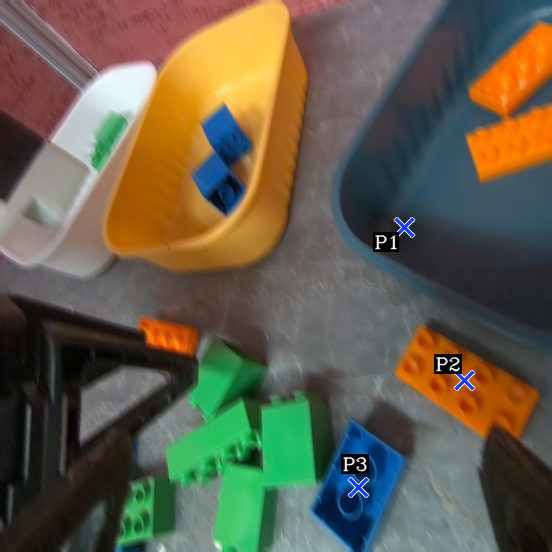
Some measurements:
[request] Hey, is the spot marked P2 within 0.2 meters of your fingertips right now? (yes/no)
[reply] Yes
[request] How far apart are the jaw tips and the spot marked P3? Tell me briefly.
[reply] Distance is 0.112 meters.
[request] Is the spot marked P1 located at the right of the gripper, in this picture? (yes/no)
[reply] Yes
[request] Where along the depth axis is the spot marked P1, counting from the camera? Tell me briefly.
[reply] About 0.246 meters.
